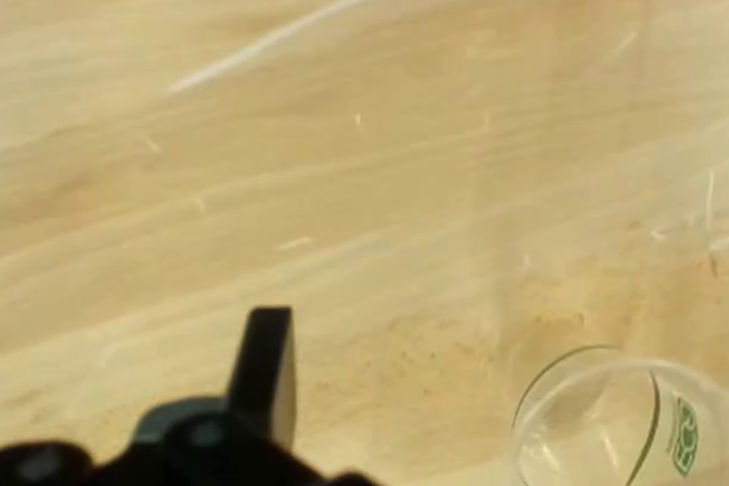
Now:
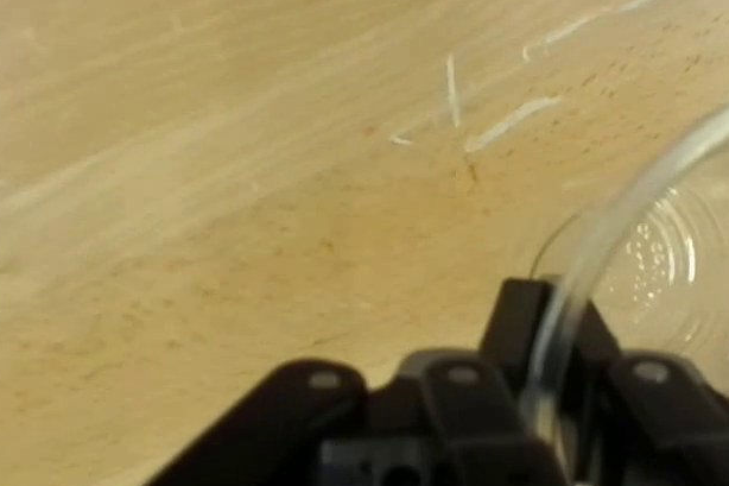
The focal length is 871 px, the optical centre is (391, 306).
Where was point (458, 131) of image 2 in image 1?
[708, 232]
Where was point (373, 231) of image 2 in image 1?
[620, 310]
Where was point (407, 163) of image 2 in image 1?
[659, 256]
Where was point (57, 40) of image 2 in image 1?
[378, 125]
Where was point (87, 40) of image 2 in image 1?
[404, 127]
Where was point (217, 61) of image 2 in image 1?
[514, 156]
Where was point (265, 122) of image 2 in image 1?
[545, 211]
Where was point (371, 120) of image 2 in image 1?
[635, 218]
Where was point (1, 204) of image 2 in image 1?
[302, 261]
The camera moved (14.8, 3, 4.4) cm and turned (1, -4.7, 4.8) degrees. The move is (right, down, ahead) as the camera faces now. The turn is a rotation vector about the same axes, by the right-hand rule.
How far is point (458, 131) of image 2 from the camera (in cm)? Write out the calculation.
Match in image 1: (708, 232)
Lens distortion: small
Corrected for the turn = (708, 232) rotated by (-1, 4.7, -4.8) degrees = (784, 215)
Disparity in x = 784 − 458 = 326 px
Pixels from centre = 784 − 391 = 393 px
Depth = (focal length × move right − pixels from centre × move ahead) / disparity = (871 × 14.8 − 393 × 4.4) / 326 = (12890.8 − 1729.2) / 326 = 11161.6 / 326 = 34.2 cm
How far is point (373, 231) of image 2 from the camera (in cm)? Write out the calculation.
Match in image 1: (620, 310)
Lens distortion: small
Corrected for the turn = (620, 310) rotated by (-1, 4.7, -4.8) degrees = (698, 303)
Disparity in x = 698 − 373 = 325 px
Pixels from centre = 698 − 391 = 307 px
Depth = (focal length × move right − pixels from centre × move ahead) / disparity = (871 × 14.8 − 307 × 4.4) / 325 = (12890.8 − 1350.8) / 325 = 11540 / 325 = 35.5 cm
